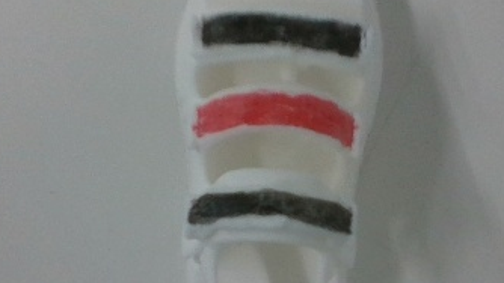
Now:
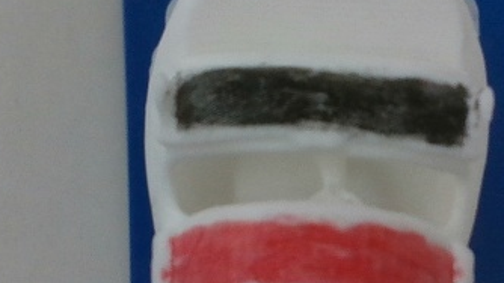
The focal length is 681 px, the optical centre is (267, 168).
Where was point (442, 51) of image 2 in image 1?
moved
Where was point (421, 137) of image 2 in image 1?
moved
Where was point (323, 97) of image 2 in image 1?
moved
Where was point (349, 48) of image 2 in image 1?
moved
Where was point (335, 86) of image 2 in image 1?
moved
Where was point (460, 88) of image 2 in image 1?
moved
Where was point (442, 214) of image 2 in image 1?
moved
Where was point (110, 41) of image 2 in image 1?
out of view
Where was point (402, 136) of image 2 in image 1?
moved
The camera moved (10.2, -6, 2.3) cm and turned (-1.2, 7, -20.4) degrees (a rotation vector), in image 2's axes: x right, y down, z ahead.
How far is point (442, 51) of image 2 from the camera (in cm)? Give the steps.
In image 1: it moved, so can't triangulate
Depth by eye ≈ 9.5 cm
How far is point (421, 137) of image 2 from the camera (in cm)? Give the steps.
In image 1: it moved, so can't triangulate
Depth by eye ≈ 9.2 cm
